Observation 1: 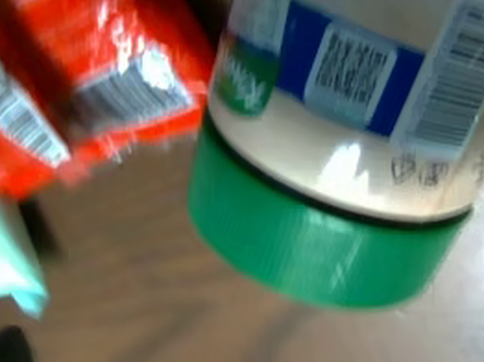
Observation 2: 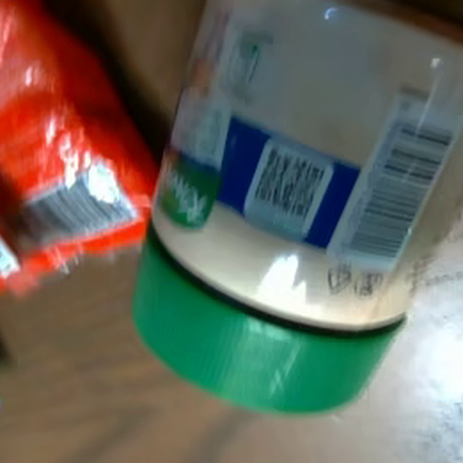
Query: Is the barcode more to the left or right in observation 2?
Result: left
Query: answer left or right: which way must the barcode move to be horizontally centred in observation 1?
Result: right
